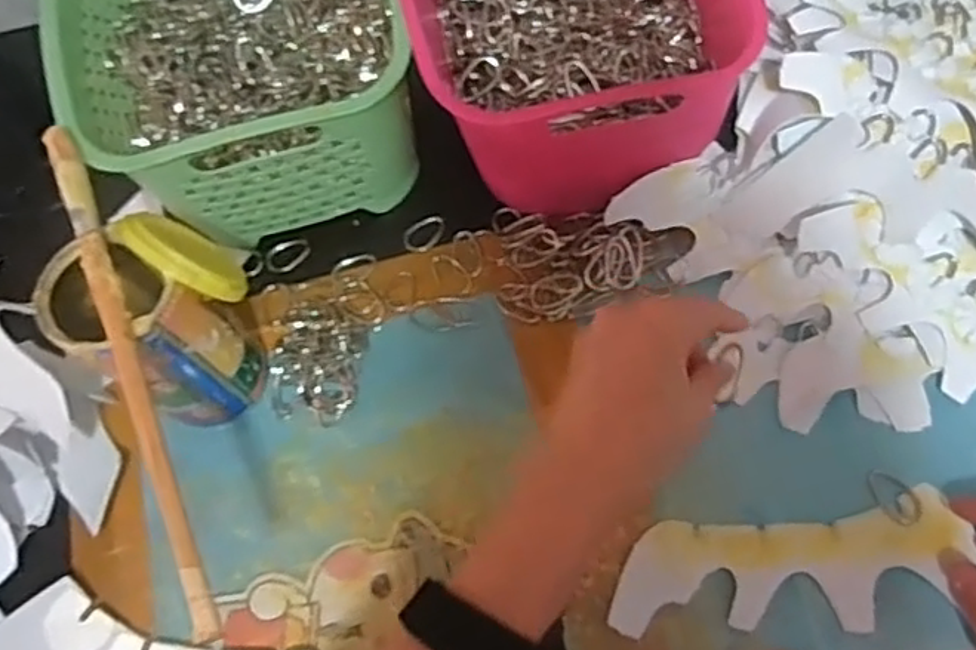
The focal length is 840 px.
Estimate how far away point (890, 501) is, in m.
0.463
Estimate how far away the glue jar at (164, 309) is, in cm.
44.7
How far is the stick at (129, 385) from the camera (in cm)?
38.0
